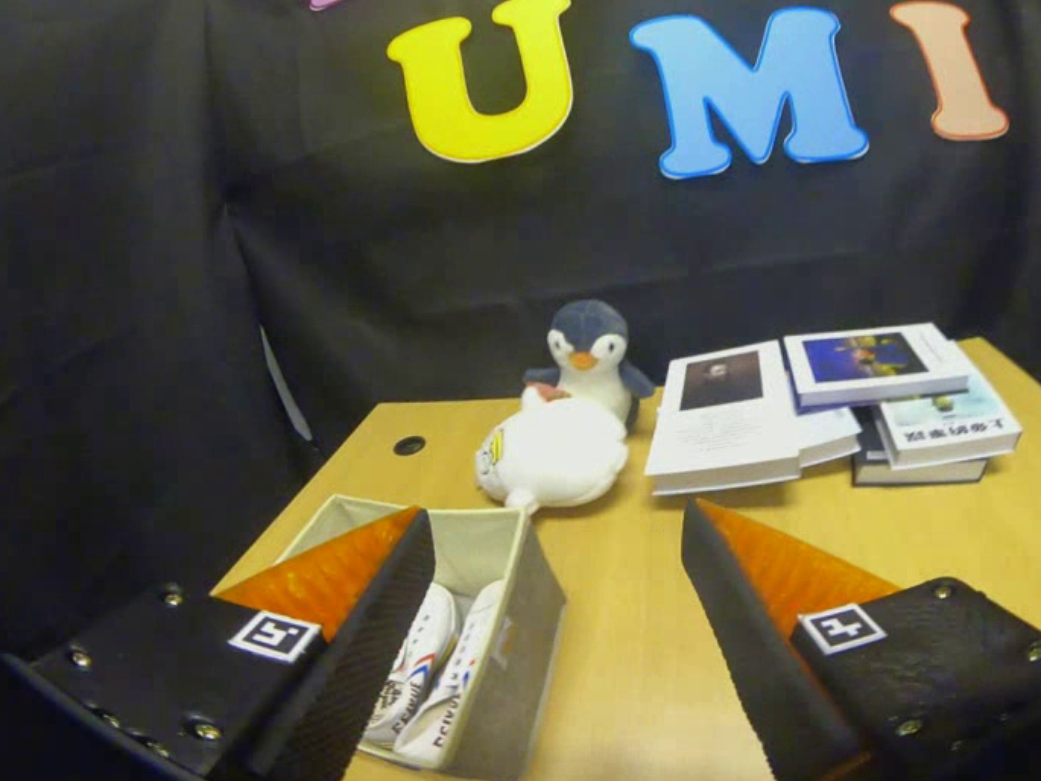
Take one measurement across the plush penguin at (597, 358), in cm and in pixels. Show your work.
Physical span ~ 15.9 cm
Endpoints: (549, 334), (653, 386)
Span in the image = sqrt((653 - 549)**2 + (386 - 334)**2) = 116 px
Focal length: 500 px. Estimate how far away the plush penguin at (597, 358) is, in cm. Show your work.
Distance from the camera = focal length * physical span / span in the image = 500 * 15.9 / 116 = 68.5 cm
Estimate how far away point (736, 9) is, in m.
0.632
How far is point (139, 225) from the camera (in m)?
0.720
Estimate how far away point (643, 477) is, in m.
0.596
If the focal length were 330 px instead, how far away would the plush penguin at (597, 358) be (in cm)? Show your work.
Distance from the camera = focal length * physical span / span in the image = 330 * 15.9 / 116 = 45.2 cm
